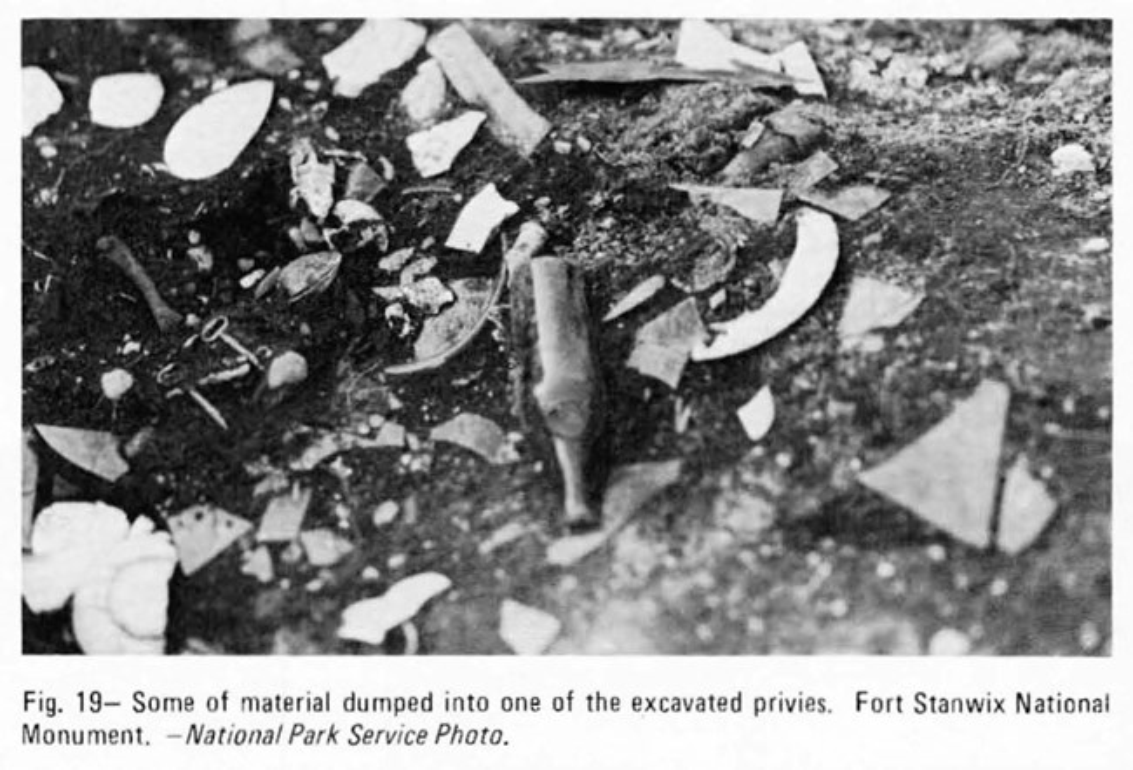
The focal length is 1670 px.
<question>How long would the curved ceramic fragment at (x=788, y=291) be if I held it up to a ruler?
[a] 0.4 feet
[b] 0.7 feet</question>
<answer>[a] 0.4 feet</answer>
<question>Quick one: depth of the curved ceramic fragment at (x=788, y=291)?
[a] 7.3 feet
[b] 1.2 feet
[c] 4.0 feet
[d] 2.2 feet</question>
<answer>[c] 4.0 feet</answer>
